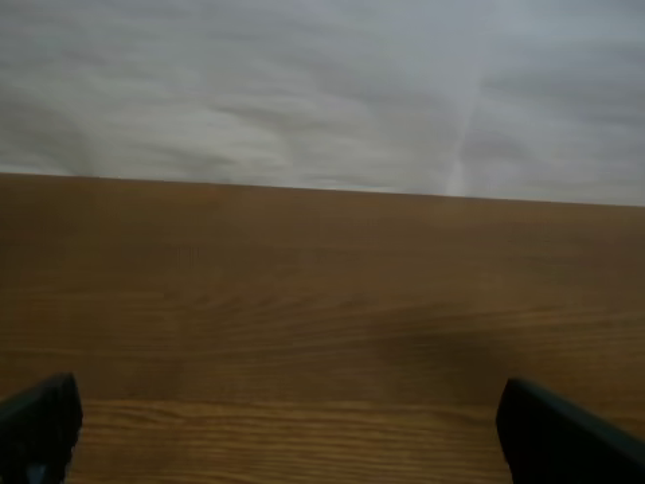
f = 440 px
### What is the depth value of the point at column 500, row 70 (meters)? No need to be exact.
0.59 meters

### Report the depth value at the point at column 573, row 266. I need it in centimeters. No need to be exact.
52 centimeters

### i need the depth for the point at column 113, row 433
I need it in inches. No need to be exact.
11 inches

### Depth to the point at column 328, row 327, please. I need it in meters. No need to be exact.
0.38 meters

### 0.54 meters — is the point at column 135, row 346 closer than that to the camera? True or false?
true

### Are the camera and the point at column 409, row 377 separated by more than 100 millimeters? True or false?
true

